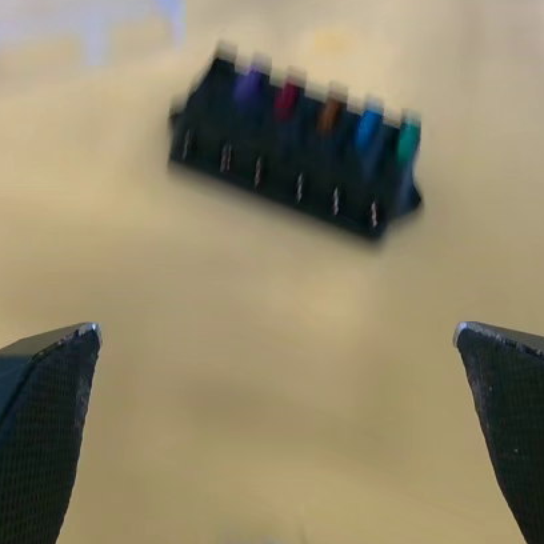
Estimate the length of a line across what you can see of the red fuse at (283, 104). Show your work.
True span: about 1.5 cm
Edge pixels: (278, 119), (292, 84)
Span in the image = sqrt((292 - 278)^2 + (119 - 84)^2) = 38 px
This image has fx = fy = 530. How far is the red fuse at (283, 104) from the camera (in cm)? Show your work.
Distance = focal length * true span / span in the image = 530 * 1.5 / 38 = 20.9 cm
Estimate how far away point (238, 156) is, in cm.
21.0
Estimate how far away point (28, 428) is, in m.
0.07
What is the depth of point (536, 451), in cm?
7.6
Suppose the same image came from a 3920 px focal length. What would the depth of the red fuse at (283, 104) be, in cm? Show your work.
Distance = focal length * true span / span in the image = 3920 * 1.5 / 38 = 154.7 cm
